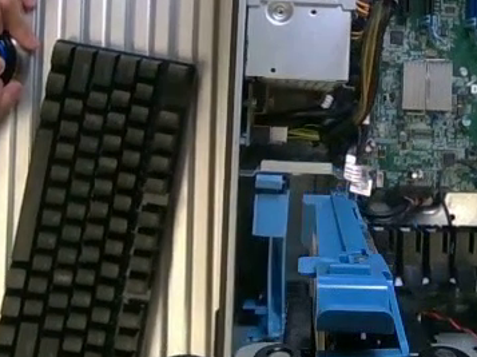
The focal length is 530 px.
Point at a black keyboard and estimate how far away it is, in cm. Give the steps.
Pixel: (102, 178)
Edges: (18, 231), (160, 259)
Size in pixels = √((160 - 18)² + (259 - 231)²) = 145 px
True size ≈ 12.2 cm
Distance = focal length × true size / size in pixels = 530 × 12.2 / 145 = 44.6 cm
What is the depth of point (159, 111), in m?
0.453
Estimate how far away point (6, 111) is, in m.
0.468
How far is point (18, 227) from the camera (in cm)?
44.5
